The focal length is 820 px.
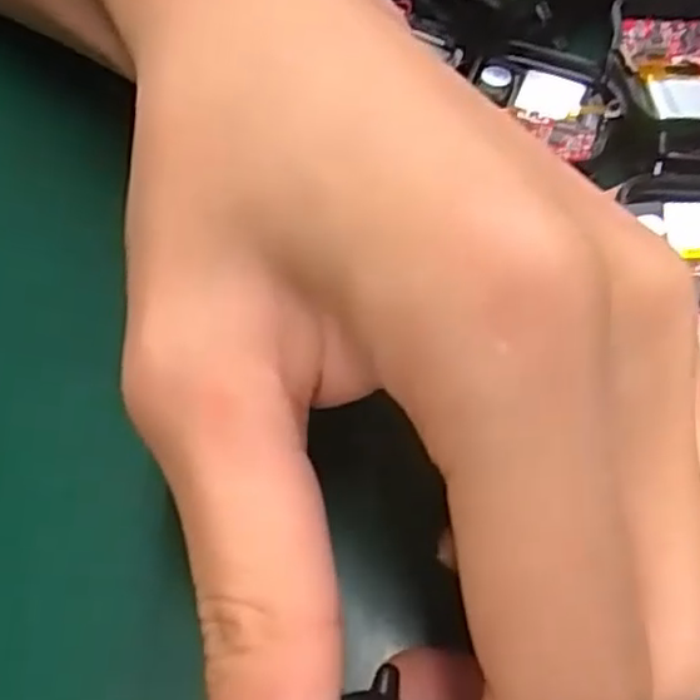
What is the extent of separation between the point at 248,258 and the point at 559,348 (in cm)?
4.6

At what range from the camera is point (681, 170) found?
185 millimetres

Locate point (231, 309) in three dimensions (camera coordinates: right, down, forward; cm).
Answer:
(-1.6, -0.5, 11.5)

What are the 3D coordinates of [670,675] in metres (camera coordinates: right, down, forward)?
(0.043, 0.044, 0.104)

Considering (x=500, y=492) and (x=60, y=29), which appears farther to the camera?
(x=60, y=29)

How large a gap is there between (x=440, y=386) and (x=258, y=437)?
0.102 ft

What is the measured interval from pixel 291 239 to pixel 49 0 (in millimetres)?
109

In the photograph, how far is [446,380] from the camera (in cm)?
9.4

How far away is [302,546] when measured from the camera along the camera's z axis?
0.362 feet

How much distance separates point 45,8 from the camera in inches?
7.42

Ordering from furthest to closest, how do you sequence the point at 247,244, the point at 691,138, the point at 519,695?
the point at 691,138 → the point at 247,244 → the point at 519,695

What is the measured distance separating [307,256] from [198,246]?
0.018m

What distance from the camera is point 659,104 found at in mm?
189

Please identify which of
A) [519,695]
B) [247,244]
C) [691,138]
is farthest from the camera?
[691,138]

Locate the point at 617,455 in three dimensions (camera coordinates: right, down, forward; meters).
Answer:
(0.033, 0.013, 0.100)

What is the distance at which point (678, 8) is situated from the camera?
0.202m

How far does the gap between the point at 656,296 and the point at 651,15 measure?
0.421 feet

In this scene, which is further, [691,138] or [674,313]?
[691,138]

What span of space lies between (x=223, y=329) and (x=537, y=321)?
0.151ft

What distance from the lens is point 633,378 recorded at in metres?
0.103

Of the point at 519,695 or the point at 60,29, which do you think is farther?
the point at 60,29

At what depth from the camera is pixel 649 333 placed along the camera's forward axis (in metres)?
0.104

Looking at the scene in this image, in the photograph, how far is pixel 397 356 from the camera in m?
0.098
